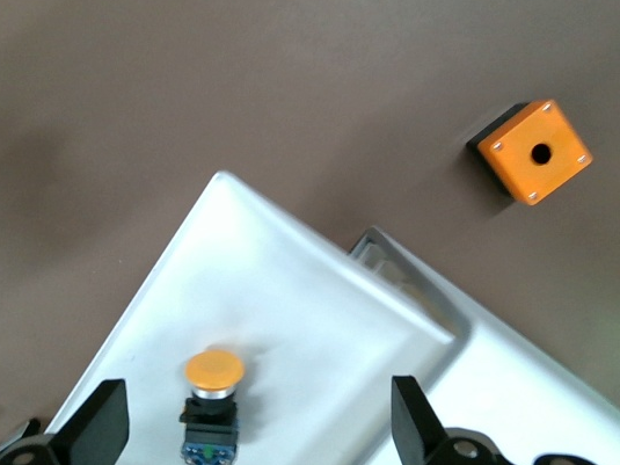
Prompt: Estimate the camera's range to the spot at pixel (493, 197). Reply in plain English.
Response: The spot at pixel (493, 197) appears at a camera distance of 51.8 centimeters.

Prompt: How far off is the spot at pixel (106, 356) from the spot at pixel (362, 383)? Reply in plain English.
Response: The spot at pixel (106, 356) lies at a distance from the spot at pixel (362, 383) of about 18.0 centimeters.

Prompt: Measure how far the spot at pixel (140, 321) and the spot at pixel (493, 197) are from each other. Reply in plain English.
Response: The spot at pixel (140, 321) and the spot at pixel (493, 197) sit about 40.2 centimeters from each other.

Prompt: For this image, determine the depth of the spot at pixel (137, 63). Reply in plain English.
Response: Relative to the camera, the spot at pixel (137, 63) sits at a depth of 46.8 centimeters.

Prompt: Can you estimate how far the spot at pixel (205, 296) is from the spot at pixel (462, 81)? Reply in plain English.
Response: The segment joining the spot at pixel (462, 81) and the spot at pixel (205, 296) has a length of 36.4 centimeters.

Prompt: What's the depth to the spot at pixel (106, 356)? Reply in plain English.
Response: The depth of the spot at pixel (106, 356) is 30.8 centimeters.

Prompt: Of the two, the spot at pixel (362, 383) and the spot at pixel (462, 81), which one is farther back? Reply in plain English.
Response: Between the spot at pixel (362, 383) and the spot at pixel (462, 81), the object deeper in the scene is the spot at pixel (462, 81).

